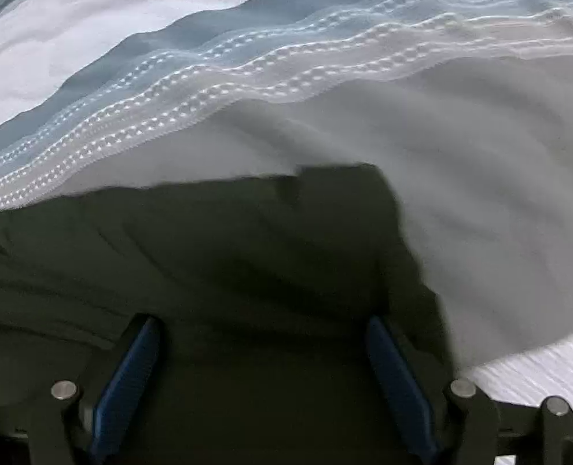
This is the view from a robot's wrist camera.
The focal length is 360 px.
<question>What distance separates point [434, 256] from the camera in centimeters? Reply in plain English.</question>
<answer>The picture puts point [434, 256] at a depth of 14.1 cm.</answer>
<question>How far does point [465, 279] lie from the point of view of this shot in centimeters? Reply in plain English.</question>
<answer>Relative to the camera, point [465, 279] sits at a depth of 13.5 cm.</answer>
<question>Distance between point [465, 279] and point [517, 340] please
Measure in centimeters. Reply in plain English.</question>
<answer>The estimated distance from point [517, 340] to point [465, 279] is 3.7 cm.</answer>
